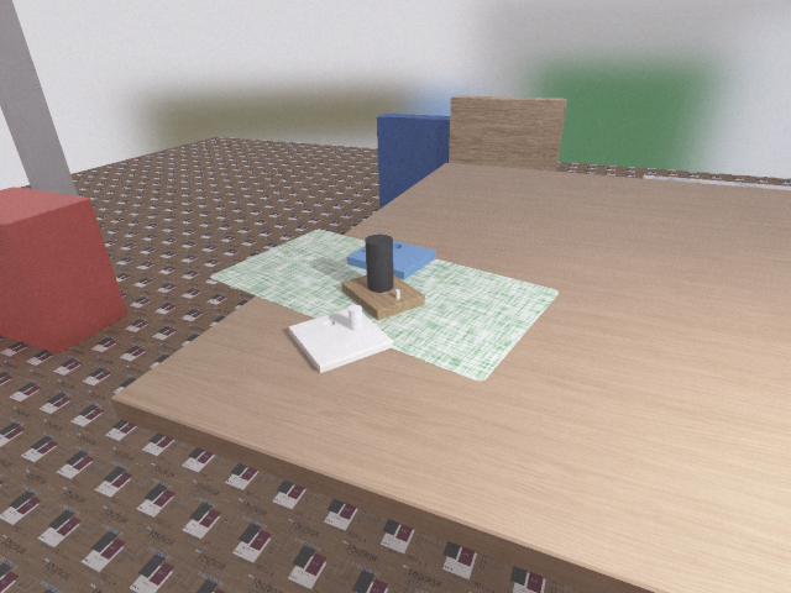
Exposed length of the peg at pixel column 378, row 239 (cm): 6.8
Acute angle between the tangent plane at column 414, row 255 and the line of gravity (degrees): 89
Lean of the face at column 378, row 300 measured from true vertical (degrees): 89
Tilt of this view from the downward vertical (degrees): 62
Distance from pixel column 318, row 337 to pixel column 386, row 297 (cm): 11.6
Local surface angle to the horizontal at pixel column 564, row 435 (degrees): 0
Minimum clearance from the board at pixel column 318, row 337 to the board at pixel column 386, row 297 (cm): 1.3
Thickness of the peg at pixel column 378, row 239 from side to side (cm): 3.6
